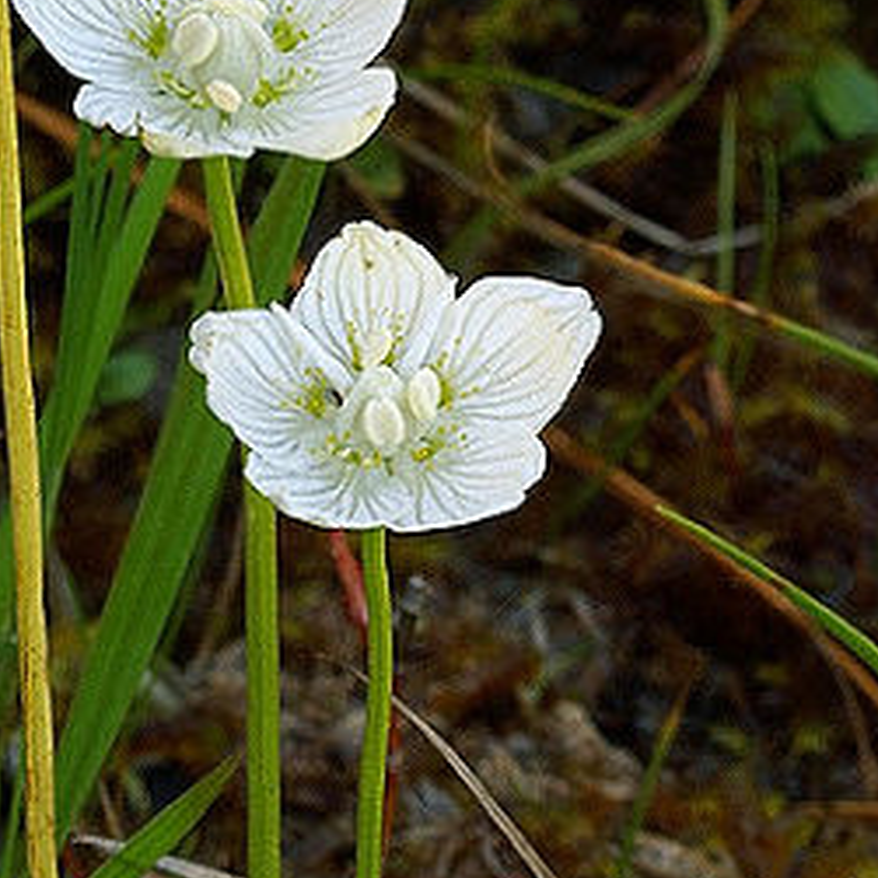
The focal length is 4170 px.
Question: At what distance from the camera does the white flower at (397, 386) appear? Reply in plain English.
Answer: 28.4 centimetres from the camera.

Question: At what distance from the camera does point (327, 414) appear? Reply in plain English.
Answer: The camera is 28.7 centimetres from point (327, 414).

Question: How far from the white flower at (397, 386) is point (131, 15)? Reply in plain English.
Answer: They're about 3.2 centimetres apart.

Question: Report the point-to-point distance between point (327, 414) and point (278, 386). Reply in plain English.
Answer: ~0.4 centimetres

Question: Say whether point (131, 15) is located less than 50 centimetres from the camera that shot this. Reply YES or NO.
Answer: YES

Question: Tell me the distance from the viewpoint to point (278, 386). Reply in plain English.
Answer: Somewhere near 28.7 centimetres.

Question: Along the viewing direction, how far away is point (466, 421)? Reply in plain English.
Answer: 29.3 centimetres, roughly.

